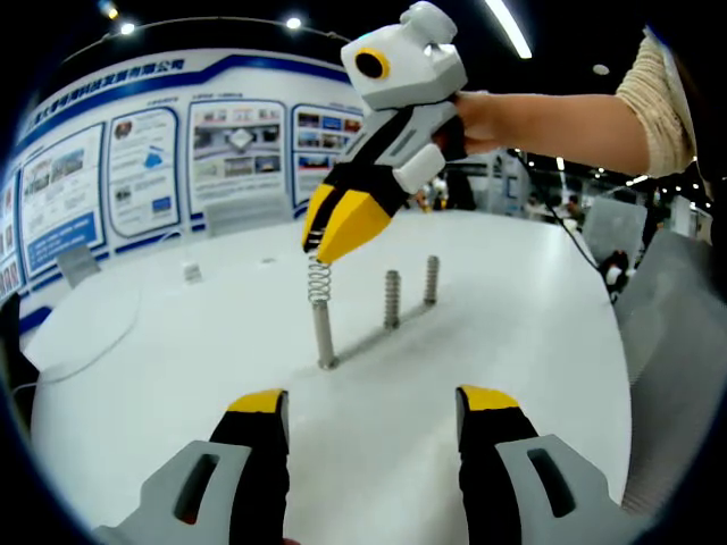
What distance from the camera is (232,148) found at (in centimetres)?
163.4

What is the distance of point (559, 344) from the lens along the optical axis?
0.189 m

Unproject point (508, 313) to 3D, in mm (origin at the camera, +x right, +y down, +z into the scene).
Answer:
(173, 43, 259)

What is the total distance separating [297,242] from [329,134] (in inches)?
84.26

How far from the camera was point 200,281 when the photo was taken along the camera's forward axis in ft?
1.203

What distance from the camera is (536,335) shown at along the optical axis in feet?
0.689

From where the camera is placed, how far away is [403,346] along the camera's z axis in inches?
8.48

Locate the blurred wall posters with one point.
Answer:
(149, 170)

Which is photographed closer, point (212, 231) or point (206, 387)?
point (206, 387)

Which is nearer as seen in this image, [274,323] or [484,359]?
[484,359]

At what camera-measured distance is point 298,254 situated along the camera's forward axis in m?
0.520

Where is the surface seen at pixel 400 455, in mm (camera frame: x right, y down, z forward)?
(19, 104, 112)

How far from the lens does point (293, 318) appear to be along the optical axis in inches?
10.41

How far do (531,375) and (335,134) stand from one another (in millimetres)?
2710

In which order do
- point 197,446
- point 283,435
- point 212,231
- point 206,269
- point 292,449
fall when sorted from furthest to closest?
point 212,231, point 206,269, point 292,449, point 283,435, point 197,446

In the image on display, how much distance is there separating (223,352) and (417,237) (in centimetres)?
58.1

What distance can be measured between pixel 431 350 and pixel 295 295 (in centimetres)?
19.7

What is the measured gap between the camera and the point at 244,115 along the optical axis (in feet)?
5.203
